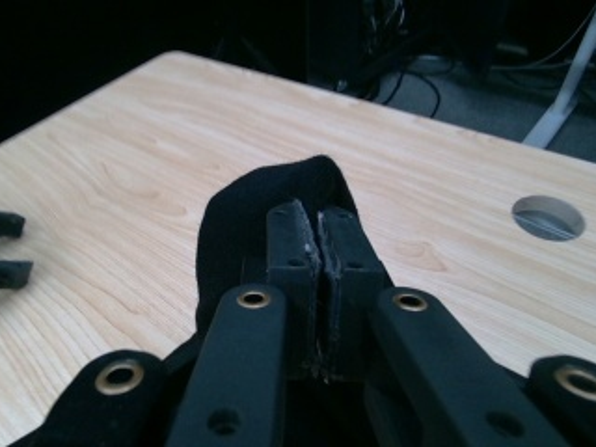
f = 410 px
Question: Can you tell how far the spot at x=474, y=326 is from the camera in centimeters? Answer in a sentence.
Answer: Seen from the camera, the spot at x=474, y=326 lies at a depth of 26.5 cm.

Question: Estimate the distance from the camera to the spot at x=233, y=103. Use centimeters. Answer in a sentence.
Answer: The distance between the lens and the spot at x=233, y=103 is 48.9 cm.

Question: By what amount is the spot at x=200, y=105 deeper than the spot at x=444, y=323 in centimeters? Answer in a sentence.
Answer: The distance from the camera to the spot at x=200, y=105 minus the distance to the spot at x=444, y=323 comes out to 42.5 cm.

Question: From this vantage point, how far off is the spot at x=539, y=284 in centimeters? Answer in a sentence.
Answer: In camera coordinates, the spot at x=539, y=284 has a depth of 28.4 cm.

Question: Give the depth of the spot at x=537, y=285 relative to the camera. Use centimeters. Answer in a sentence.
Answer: The range from the camera to the spot at x=537, y=285 is 28.3 cm.

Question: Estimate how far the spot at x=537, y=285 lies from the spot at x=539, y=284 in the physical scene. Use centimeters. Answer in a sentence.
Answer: The direct distance between the spot at x=539, y=284 and the spot at x=537, y=285 works out to 0.2 cm.

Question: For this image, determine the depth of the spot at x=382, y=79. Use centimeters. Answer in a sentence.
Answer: The z-distance from the camera to the spot at x=382, y=79 is 171.5 cm.

